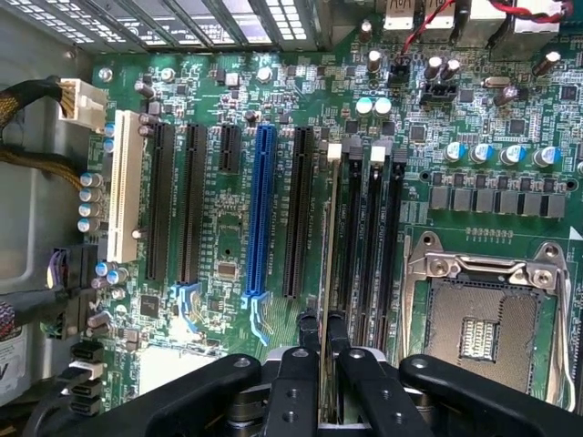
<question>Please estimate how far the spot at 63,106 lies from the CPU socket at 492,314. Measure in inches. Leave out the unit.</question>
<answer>9.6</answer>
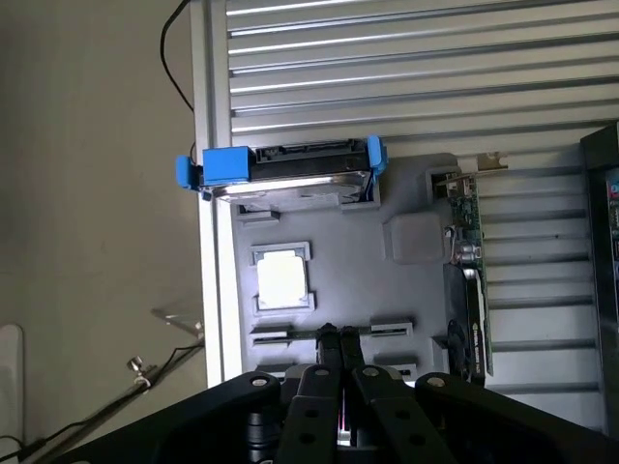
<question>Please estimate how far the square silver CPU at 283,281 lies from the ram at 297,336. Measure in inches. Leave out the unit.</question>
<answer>2.2</answer>
